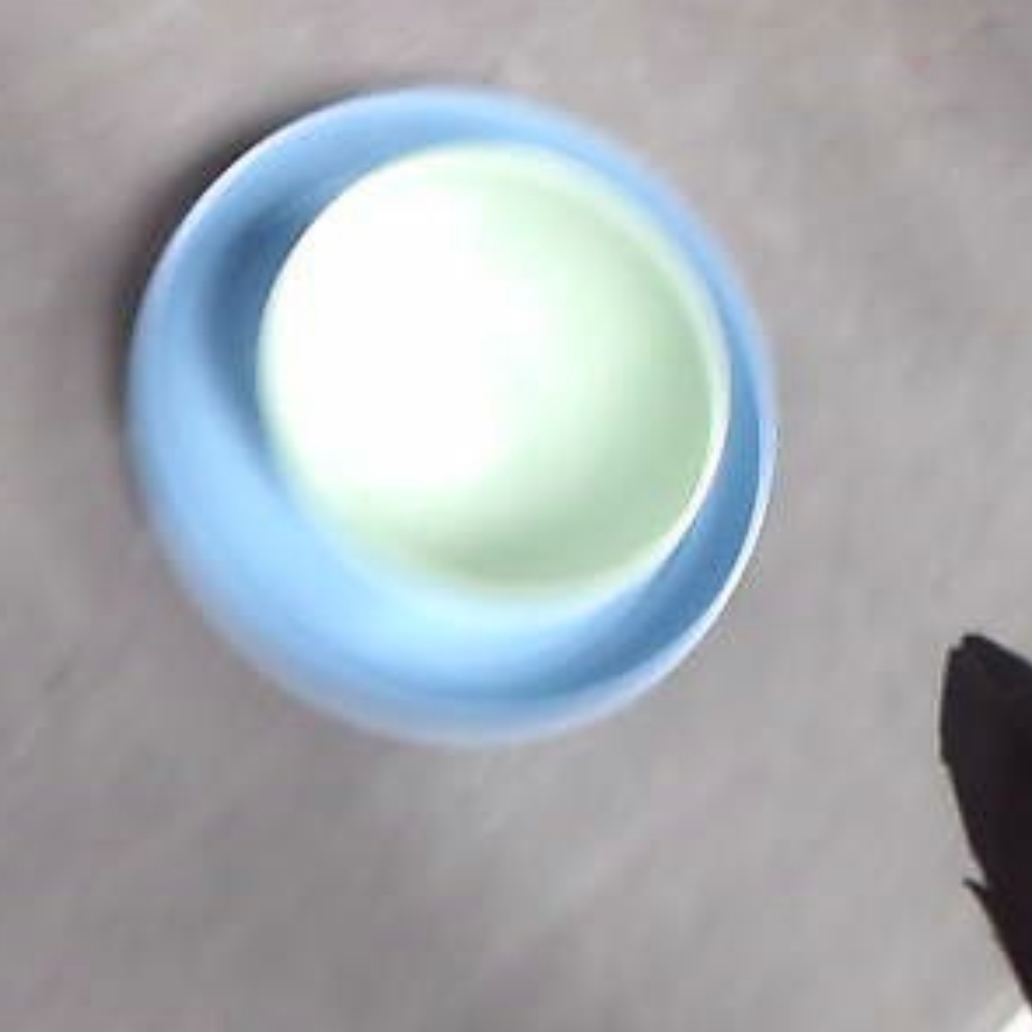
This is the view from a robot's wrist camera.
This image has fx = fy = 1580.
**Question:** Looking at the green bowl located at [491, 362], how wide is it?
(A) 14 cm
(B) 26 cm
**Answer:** A

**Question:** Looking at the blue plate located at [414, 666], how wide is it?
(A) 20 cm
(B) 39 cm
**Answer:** A

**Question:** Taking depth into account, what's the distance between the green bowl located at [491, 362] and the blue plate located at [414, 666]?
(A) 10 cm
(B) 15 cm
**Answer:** A

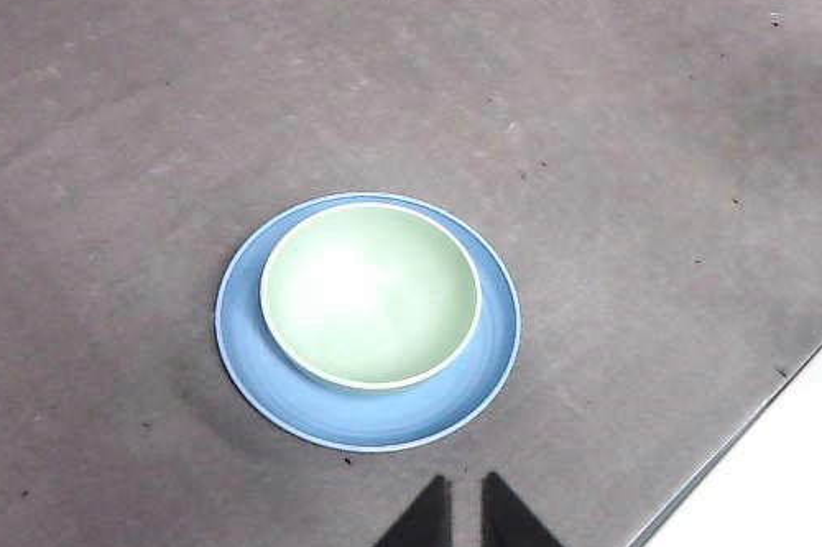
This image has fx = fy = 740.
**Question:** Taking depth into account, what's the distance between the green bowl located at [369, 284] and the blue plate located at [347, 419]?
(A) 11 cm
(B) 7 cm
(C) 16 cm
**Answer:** A

